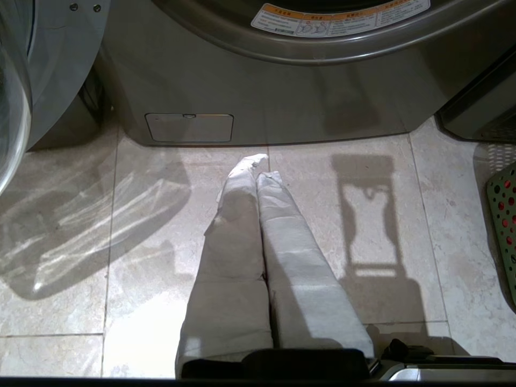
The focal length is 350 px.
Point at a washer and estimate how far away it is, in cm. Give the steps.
Location: (287, 91)
Endpoints: (100, 72), (481, 72)
Span in the image = 481 - 100 = 381 px
True span: about 62.6 cm
Depth = focal length * true span / span in the image = 350 * 62.6 / 381 = 57.5 cm
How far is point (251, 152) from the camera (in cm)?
77.2
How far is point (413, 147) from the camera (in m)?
0.793
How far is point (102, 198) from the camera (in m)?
0.727
